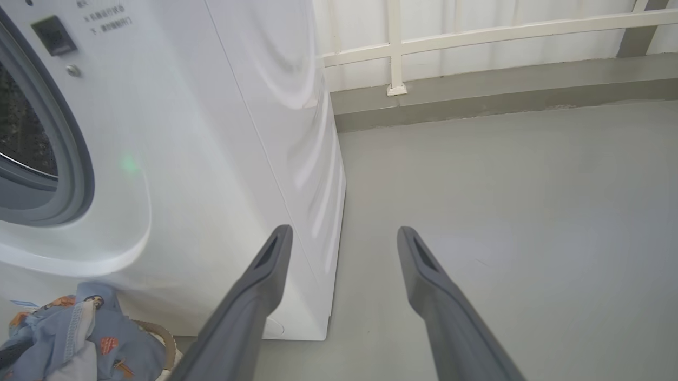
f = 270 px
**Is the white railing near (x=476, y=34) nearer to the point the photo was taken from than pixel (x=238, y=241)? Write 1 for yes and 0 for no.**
0

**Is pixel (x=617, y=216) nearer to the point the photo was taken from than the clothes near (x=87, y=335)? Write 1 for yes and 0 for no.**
0

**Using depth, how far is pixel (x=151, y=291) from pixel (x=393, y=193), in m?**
Approximately 0.508 m.

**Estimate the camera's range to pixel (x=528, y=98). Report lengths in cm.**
Around 80.5 cm.

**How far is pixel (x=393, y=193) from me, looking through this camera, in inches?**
It's roughly 25.7 in from the lens.

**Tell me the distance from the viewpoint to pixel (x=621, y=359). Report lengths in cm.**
Its depth is about 31.3 cm.

